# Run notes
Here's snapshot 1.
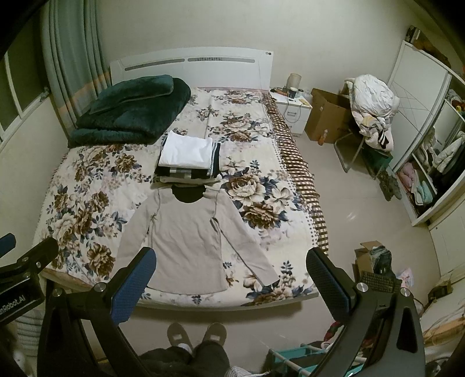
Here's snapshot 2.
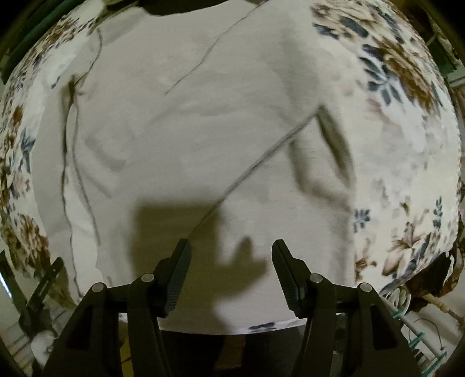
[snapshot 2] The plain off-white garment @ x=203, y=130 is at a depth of 0.5 ft.
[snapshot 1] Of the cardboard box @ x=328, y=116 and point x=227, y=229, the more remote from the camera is the cardboard box @ x=328, y=116.
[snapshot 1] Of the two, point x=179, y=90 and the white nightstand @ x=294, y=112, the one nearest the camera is point x=179, y=90.
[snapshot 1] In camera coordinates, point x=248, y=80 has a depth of 5.3 ft.
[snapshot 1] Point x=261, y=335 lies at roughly 2.7 ft from the camera.
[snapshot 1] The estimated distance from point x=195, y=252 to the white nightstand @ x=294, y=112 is 5.8 ft.
